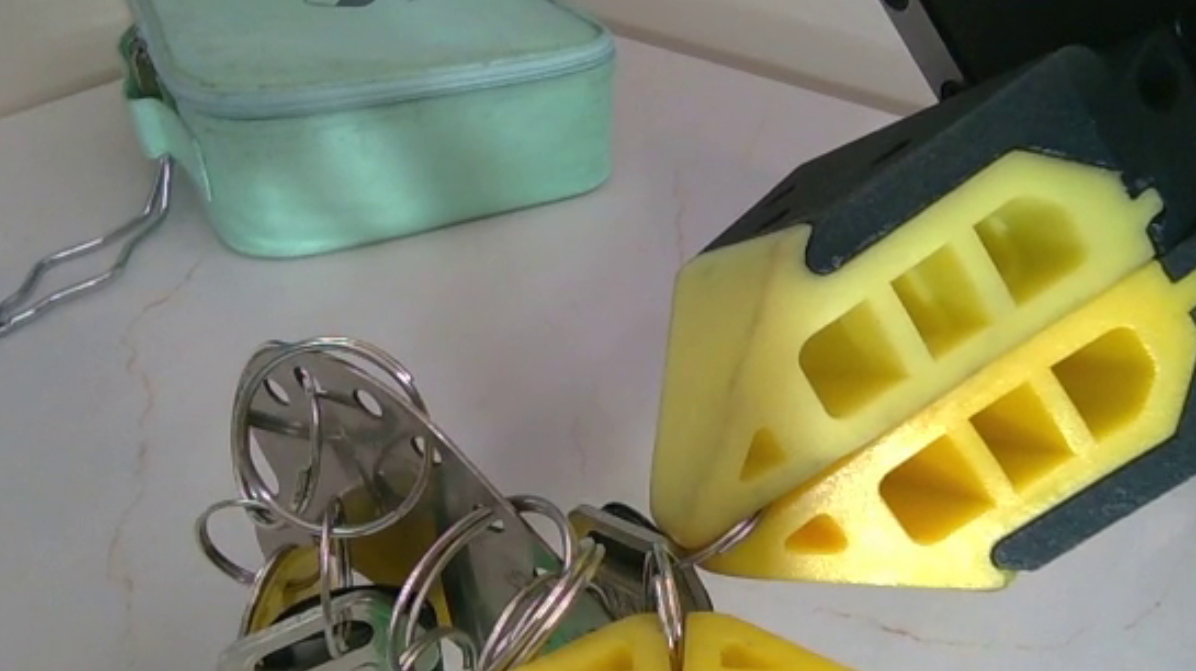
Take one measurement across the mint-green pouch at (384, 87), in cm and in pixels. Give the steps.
Physical span ≈ 24.1 cm
Edge pixels: (129, 103), (611, 74)
Apparent span = √((611 - 129)² + (103 - 74)²) = 483 px
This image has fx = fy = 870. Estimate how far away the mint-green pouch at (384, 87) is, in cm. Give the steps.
Distance = focal length × physical span / apparent span = 870 × 24.1 / 483 = 43.4 cm
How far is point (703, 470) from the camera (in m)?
0.099
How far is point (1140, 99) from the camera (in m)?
0.094
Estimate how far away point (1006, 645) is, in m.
0.294
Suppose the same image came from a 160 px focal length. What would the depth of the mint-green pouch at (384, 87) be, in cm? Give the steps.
Distance = focal length × physical span / apparent span = 160 × 24.1 / 483 = 8.0 cm
